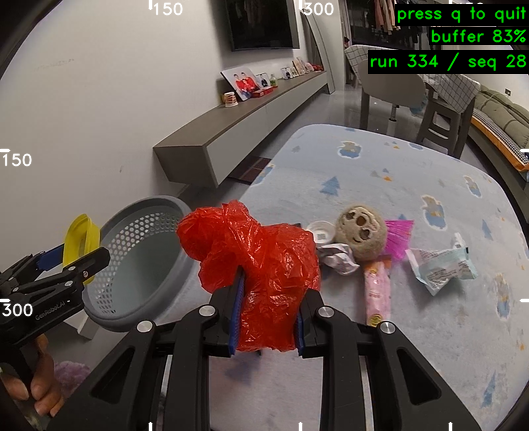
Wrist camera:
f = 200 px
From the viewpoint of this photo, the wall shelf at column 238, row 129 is 834 mm away.
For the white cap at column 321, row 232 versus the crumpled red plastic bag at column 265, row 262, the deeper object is the white cap.
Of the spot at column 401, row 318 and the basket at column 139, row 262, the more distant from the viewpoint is the basket at column 139, row 262.
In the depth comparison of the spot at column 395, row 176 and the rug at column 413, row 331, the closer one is the rug at column 413, row 331.
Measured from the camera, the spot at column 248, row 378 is 164 mm away.
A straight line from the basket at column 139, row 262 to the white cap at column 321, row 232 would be 412 mm long.
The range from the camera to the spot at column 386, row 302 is 182 mm.
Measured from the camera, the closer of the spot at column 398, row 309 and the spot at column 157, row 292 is the spot at column 398, row 309.
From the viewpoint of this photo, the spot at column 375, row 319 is 167 mm away.
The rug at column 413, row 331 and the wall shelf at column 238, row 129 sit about 915 mm from each other.
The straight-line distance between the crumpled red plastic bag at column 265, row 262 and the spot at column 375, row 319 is 150 mm.
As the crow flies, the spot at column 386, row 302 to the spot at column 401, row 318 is 36 mm.
